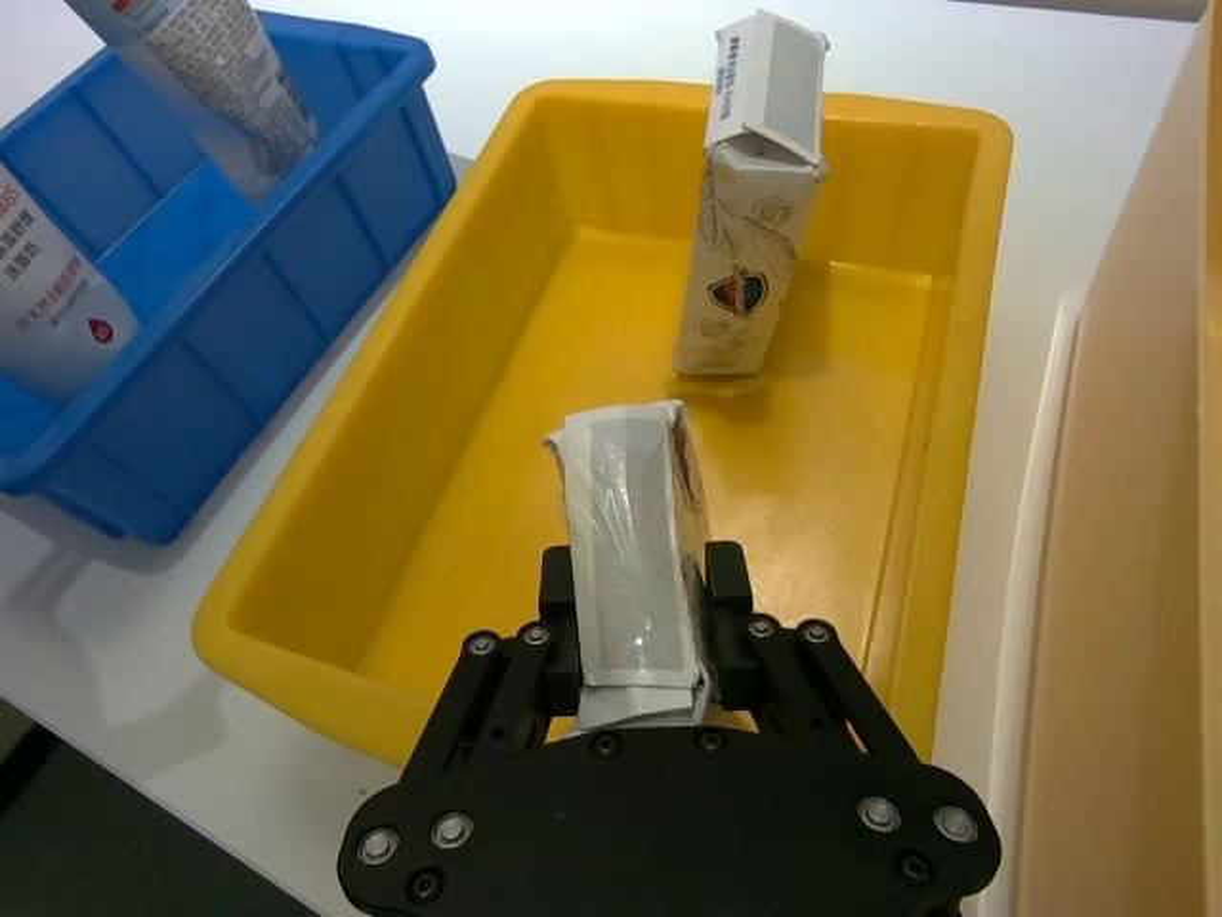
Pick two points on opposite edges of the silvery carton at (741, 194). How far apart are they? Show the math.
Physical span ≈ 2.7 cm
Endpoints: (702, 189), (811, 204)
Apparent span = √((811 − 702)² + (204 − 189)²) = 110 px
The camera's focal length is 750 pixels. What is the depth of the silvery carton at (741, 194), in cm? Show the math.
Depth = focal length × physical span / apparent span = 750 × 2.7 / 110 = 18.4 cm
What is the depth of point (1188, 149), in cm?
16.7
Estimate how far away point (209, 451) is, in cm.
29.5
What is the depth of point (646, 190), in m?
0.277
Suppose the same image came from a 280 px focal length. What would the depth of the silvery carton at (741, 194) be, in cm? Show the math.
Depth = focal length × physical span / apparent span = 280 × 2.7 / 110 = 6.9 cm
